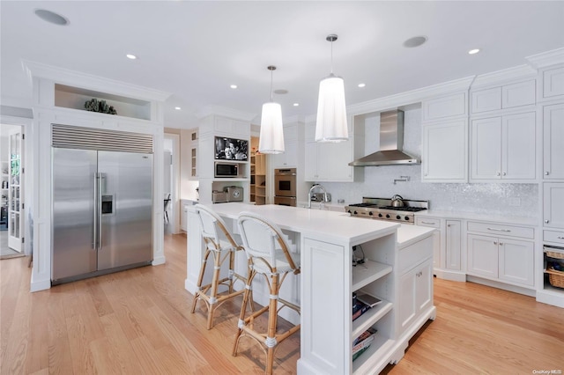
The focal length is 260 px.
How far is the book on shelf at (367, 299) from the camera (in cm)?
188.5
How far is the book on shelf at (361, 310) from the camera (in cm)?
175.5
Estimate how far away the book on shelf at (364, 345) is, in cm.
177.5
